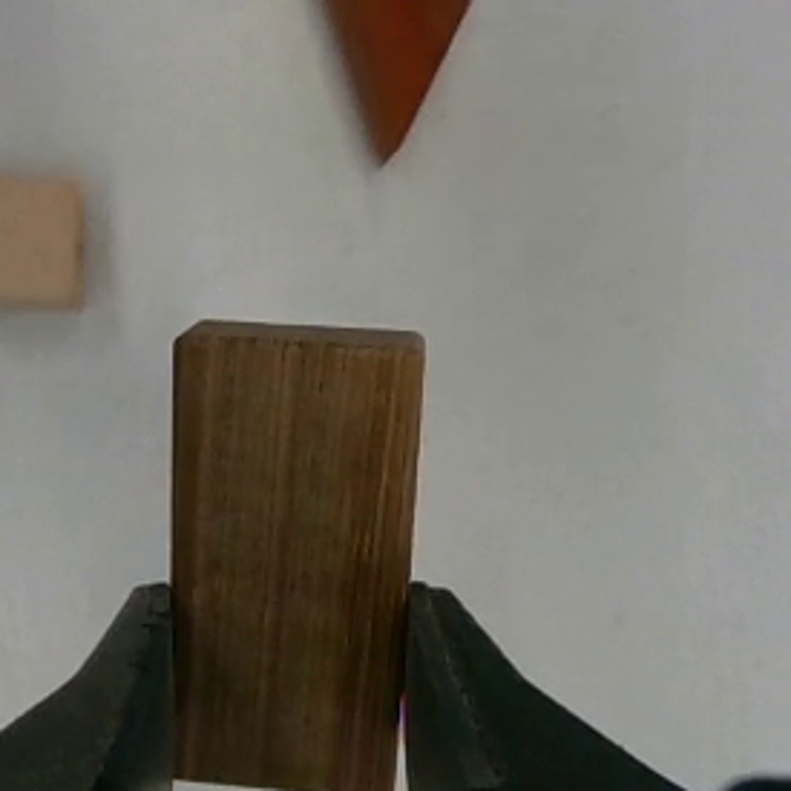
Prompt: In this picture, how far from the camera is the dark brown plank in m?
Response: 0.138 m

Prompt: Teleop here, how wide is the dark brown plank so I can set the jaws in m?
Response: 0.029 m

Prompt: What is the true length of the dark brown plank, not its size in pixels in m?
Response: 0.057 m

